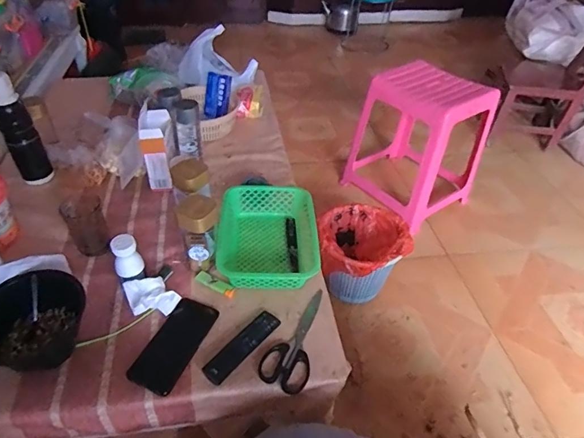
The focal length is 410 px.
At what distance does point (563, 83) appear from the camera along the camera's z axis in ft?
6.101

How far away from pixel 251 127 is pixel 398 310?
0.692 m

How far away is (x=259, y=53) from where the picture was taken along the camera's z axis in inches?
98.59

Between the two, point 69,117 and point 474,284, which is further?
point 474,284

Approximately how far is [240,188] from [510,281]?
3.222 feet

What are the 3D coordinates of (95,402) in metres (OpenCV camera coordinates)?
(-0.286, 0.266, 0.569)

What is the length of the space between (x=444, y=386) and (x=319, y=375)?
60.8 centimetres

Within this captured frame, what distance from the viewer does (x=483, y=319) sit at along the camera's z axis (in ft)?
4.149

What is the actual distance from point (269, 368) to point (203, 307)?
0.529 ft

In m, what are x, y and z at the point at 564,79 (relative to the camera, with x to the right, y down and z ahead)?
(1.151, -0.593, 1.853)

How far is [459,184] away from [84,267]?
1396 mm

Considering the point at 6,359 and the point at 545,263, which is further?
the point at 545,263

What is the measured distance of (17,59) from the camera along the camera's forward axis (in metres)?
1.325

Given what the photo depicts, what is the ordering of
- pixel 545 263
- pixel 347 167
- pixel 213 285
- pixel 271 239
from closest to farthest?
pixel 213 285 < pixel 271 239 < pixel 545 263 < pixel 347 167

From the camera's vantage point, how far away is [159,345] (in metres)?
0.643

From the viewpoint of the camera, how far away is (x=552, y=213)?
1587 millimetres

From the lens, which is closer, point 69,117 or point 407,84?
point 69,117

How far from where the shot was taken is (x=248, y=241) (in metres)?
0.823

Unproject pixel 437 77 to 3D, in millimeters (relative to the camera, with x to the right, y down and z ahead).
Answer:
(478, -471, 1411)

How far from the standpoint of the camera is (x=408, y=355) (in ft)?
3.738

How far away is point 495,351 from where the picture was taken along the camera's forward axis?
118.1 cm

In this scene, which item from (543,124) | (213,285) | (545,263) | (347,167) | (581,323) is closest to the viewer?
(213,285)

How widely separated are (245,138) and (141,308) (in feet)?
1.915
